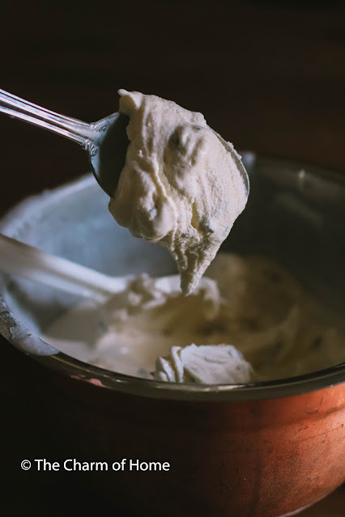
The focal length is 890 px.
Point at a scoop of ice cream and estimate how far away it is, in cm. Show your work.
Position in the image: (177, 184)
Opposite edges: (150, 96), (202, 274)
Apparent span = √((202 - 150)² + (274 - 96)²) = 185 px
Real span ≈ 7.5 cm
Depth = focal length × real span / apparent span = 890 × 7.5 / 185 = 36.1 cm
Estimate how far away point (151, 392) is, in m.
0.32
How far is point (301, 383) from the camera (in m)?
0.32
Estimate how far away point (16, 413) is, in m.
0.42
